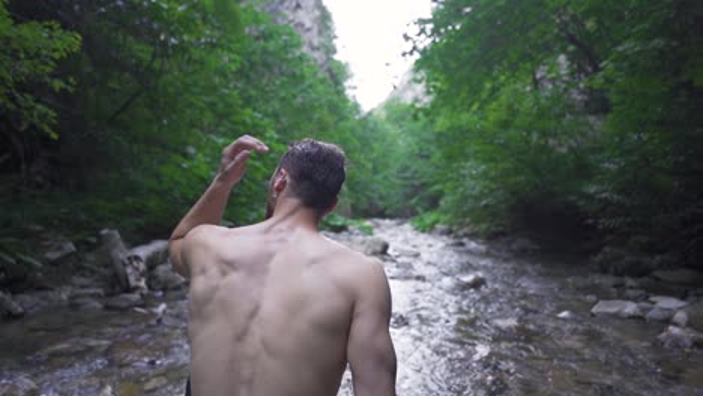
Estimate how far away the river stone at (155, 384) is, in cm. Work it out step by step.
Endpoints: (143, 389), (166, 377)
Actual size ≈ 18.9 cm
Apparent size = √((166 - 143)² + (389 - 377)²) = 26 px
Focal length ≈ 490 px
Distance from the camera = focal length · actual size / apparent size = 490 · 18.9 / 26 = 356.2 cm
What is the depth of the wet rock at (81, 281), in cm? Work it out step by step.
Endpoints: (71, 281), (94, 281)
Actual size ≈ 29.3 cm
Apparent size = 94 - 71 = 23 px
Distance from the camera = focal length · actual size / apparent size = 490 · 29.3 / 23 = 624.2 cm
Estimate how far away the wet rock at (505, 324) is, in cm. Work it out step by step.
Endpoints: (492, 325), (518, 322)
Actual size ≈ 29.0 cm
Apparent size = √((518 - 492)² + (325 - 322)²) = 26 px
Distance from the camera = focal length · actual size / apparent size = 490 · 29.0 / 26 = 546.5 cm
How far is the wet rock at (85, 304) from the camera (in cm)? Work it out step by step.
Endpoints: (70, 304), (102, 304)
Actual size ≈ 37.0 cm
Apparent size = 102 - 70 = 32 px
Distance from the camera = focal length · actual size / apparent size = 490 · 37.0 / 32 = 566.6 cm
